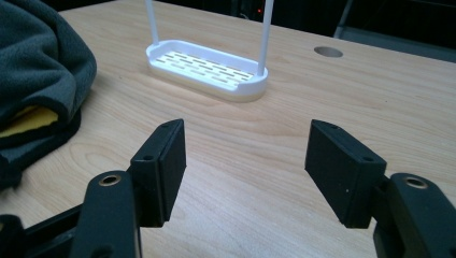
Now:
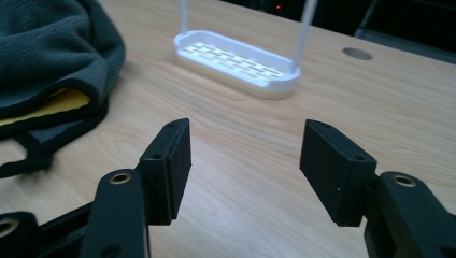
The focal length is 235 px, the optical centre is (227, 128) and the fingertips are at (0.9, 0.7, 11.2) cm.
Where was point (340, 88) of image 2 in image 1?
[310, 86]
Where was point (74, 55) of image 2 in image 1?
[41, 73]
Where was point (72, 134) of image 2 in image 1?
[42, 151]
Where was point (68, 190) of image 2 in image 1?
[37, 206]
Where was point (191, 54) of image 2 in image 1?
[164, 63]
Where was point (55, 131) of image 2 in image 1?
[24, 149]
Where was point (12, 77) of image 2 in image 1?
out of view
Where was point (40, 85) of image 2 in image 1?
[4, 105]
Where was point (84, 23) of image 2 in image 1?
[50, 41]
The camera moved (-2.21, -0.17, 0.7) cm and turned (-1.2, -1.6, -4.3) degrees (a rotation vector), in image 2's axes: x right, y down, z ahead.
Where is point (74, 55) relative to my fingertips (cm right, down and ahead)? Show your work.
Same point in image 1: (41, 73)
Lens distortion: small
Without the rotation = (41, 73) rotated by (1.2, 1.6, 4.3) degrees = (55, 56)
Shift in x = 55 - 74 = -19 px
Pixels from centre = 55 - 227 = -172 px
Depth = (focal length * move right - pixels from centre * move ahead) / shift = (235 * (-2.21) - (-172) * 0.7) / (-19) = (-519.35 - (-120.4)) / (-19) = -398.95 / (-19) = 21.0 cm
Right of the camera: about -13.8 cm
Down from the camera: about -6.7 cm
Offset = (right, down, depth) - fingertips = (-13.8, -6.7, 21.0) - (0.9, 0.7, 11.2) = (-14.7, -7.4, 9.8) cm
If I closed now, would that point be between the fingertips? no
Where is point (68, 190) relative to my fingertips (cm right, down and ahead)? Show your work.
Same point in image 1: (37, 206)
Lens distortion: small
Without the rotation = (37, 206) rotated by (1.2, 1.6, 4.3) degrees = (44, 185)
Shift in x = 44 - 68 = -24 px
Pixels from centre = 44 - 227 = -183 px
Depth = (focal length * move right - pixels from centre * move ahead) / shift = (235 * (-2.21) - (-183) * 0.7) / (-24) = (-519.35 - (-128.1)) / (-24) = -391.25 / (-24) = 16.3 cm
Right of the camera: about -11.2 cm
Down from the camera: about 4.4 cm
Offset = (right, down, depth) - fingertips = (-11.2, 4.4, 16.3) - (0.9, 0.7, 11.2) = (-12.1, 3.7, 5.1) cm
If I closed now, would that point be between the fingertips? no
